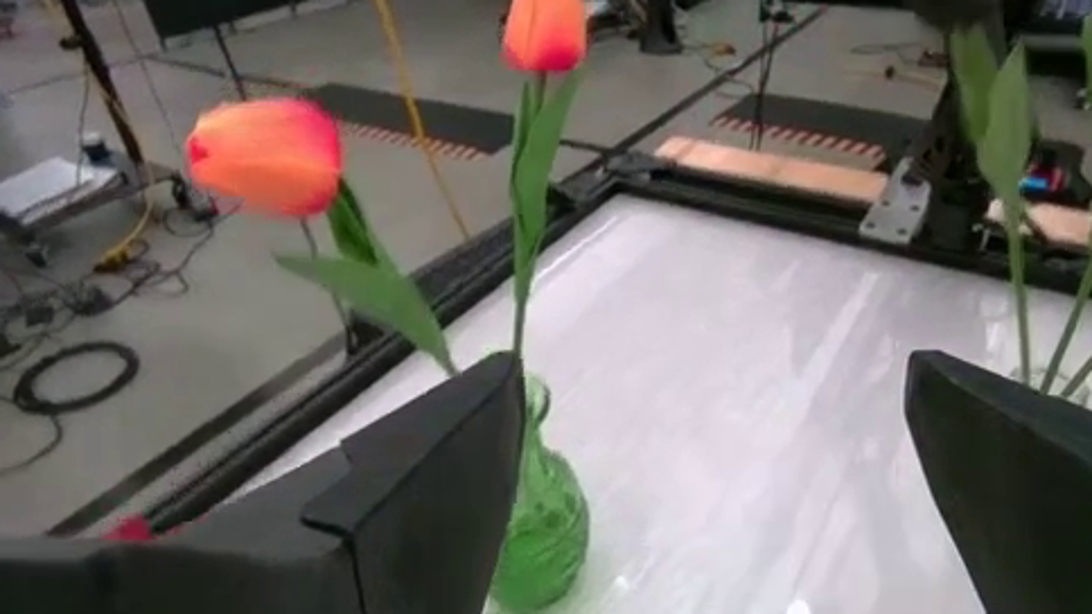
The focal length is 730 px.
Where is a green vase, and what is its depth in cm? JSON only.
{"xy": [544, 542], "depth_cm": 38.0}
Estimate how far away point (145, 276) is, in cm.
241.8
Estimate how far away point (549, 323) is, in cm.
64.6
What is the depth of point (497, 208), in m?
2.667
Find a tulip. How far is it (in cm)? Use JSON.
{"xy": [265, 145], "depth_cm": 21.6}
